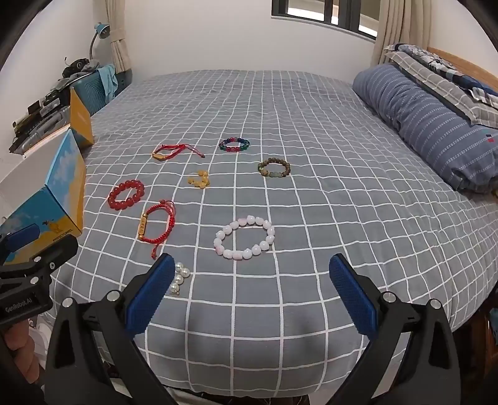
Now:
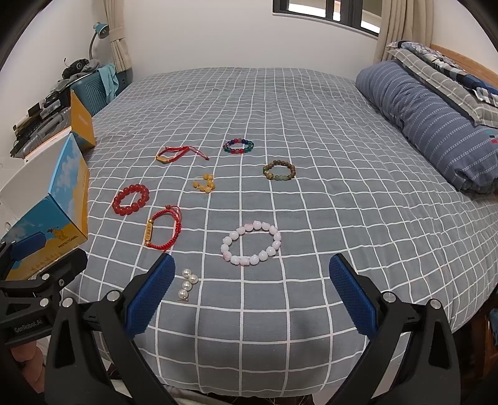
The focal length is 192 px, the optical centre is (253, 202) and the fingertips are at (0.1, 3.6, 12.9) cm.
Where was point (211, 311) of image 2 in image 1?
[203, 305]
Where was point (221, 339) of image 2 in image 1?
[212, 334]
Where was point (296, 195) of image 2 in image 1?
[290, 191]
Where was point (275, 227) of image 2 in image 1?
[269, 222]
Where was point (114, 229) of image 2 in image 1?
[109, 223]
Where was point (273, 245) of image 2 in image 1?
[267, 240]
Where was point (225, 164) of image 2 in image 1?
[221, 161]
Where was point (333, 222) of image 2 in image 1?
[328, 218]
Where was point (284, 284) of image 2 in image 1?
[277, 279]
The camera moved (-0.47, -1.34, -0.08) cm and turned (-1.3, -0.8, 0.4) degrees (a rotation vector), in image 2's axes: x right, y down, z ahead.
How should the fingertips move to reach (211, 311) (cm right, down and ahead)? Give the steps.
Same point in image 1: (203, 305)
Lens distortion: too large to triangulate
Depth by eye ≈ 18.4 cm
Right of the camera ≈ -4.7 cm
Down from the camera ≈ 12.0 cm
From the fingertips = (right, down, depth) - fingertips = (-4.7, 12.0, 18.4) - (0.1, 3.6, 12.9) = (-4.8, 8.4, 5.5) cm
Is that point where the fingertips would close? no
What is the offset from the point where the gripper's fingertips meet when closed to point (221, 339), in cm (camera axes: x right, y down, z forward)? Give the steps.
Same point in image 1: (212, 334)
Lens distortion: too large to triangulate
Depth by eye ≈ 16.2 cm
Right of the camera ≈ -3.4 cm
Down from the camera ≈ 14.4 cm
From the fingertips = (right, down, depth) - fingertips = (-3.4, 14.4, 16.2) - (0.1, 3.6, 12.9) = (-3.5, 10.8, 3.3) cm
Is that point where the fingertips would close? no
